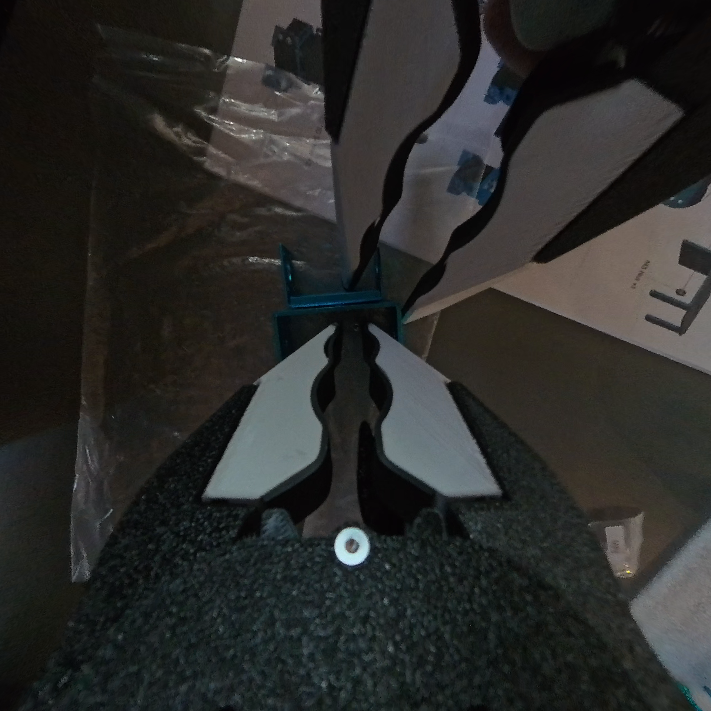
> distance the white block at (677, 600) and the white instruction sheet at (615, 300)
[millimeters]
It comes to 196 mm.
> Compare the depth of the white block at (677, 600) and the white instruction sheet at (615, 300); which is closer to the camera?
It looks like the white instruction sheet is nearer.
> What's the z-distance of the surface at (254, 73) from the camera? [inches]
Maybe 5.2 in.
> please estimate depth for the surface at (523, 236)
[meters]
That's 0.087 m.
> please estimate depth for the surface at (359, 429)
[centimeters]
Close to 16.8 cm.
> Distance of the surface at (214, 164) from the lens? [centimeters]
13.9 cm from the camera.
